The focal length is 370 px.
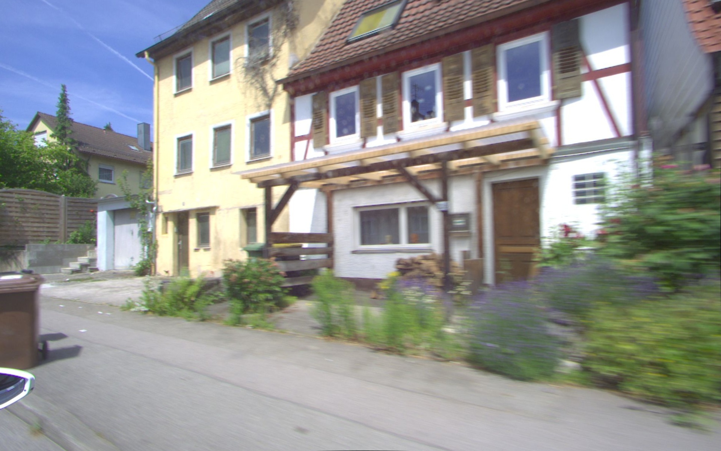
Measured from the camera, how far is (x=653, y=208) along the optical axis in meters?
3.68

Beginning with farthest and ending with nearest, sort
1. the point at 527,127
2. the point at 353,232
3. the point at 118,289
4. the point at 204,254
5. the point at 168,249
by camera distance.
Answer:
the point at 168,249, the point at 204,254, the point at 118,289, the point at 353,232, the point at 527,127

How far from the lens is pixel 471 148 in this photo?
4.75 m

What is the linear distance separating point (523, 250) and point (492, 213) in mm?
832

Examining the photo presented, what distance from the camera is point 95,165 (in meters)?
27.1

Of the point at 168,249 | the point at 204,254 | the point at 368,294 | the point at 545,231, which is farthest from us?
the point at 168,249

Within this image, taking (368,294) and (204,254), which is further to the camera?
(204,254)

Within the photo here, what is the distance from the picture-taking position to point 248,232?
1008 cm

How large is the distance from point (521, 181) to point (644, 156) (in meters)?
1.73

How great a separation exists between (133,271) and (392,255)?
9616 millimetres

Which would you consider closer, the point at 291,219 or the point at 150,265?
the point at 291,219

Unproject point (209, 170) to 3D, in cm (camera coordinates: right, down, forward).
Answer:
(-442, -175, 1077)

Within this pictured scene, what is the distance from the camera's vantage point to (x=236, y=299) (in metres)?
6.11

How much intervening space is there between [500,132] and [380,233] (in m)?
4.30

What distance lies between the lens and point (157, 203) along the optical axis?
468 inches

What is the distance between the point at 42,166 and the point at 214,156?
12.2 meters

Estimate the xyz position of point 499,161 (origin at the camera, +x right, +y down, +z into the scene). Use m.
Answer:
(2.38, -1.17, 6.33)

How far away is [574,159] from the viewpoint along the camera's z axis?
19.6 ft

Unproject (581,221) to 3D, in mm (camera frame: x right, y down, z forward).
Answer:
(3511, -158, 5878)

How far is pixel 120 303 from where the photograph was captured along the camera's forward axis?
7.19 metres

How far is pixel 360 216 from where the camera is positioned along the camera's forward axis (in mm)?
8257

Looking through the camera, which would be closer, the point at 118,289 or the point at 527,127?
the point at 527,127

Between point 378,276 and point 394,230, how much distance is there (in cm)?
106
